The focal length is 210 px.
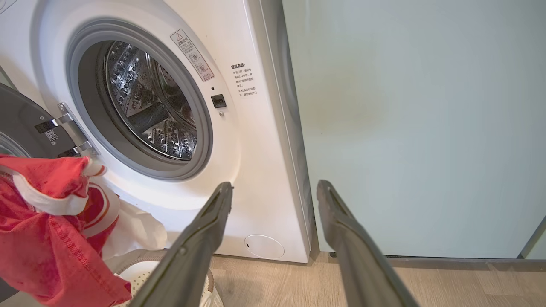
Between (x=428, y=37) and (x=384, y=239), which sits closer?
(x=428, y=37)

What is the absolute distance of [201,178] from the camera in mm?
491

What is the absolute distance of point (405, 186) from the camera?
0.36 m

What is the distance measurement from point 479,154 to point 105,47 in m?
0.70

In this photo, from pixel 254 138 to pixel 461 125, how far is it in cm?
31.5

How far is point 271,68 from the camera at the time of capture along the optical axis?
0.995 feet

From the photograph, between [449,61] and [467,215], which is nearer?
[449,61]

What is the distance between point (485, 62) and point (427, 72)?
0.221 feet

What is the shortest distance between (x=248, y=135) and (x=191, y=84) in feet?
0.44

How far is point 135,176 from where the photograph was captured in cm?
54.7

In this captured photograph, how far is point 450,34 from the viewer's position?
238mm

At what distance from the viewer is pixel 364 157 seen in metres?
0.35

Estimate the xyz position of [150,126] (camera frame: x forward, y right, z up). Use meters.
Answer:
(0.599, -0.356, 0.080)

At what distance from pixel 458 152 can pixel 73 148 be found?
79.1cm

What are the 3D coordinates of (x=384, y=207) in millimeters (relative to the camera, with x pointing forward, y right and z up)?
(399, 216, -103)

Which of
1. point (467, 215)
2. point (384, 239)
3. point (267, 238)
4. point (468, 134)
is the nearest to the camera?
point (468, 134)

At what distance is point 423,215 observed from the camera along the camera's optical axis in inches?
15.37

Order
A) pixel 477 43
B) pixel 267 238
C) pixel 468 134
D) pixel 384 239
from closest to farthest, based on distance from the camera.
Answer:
pixel 477 43 < pixel 468 134 < pixel 384 239 < pixel 267 238

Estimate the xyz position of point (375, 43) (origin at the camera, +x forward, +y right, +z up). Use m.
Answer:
(0.259, 0.131, 0.140)

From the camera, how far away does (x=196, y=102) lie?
0.38m

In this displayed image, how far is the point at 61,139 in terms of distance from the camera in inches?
18.18

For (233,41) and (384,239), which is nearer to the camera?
(233,41)

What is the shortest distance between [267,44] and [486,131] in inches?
13.34
